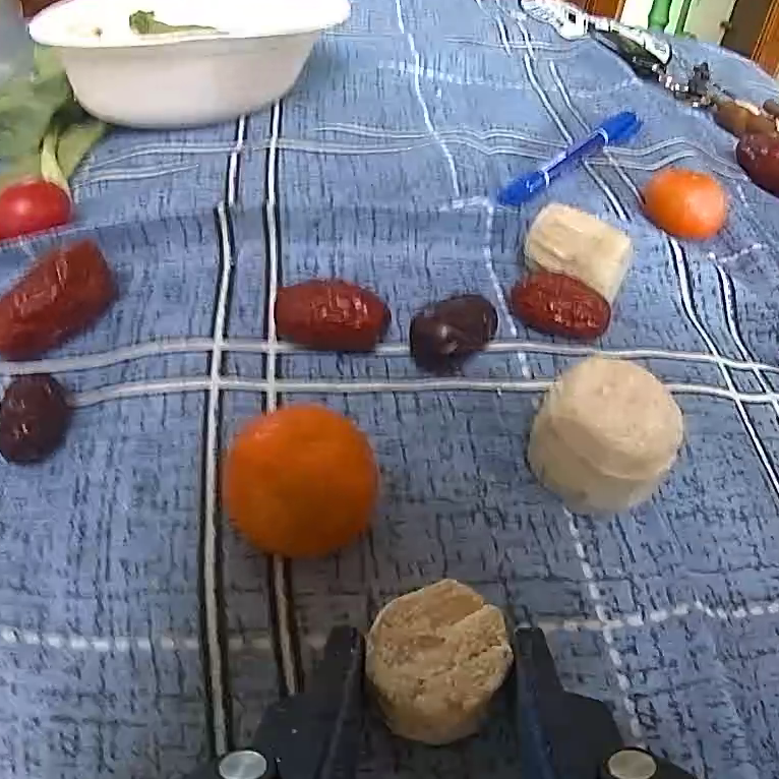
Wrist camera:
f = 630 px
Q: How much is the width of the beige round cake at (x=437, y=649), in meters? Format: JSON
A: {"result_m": 0.026}
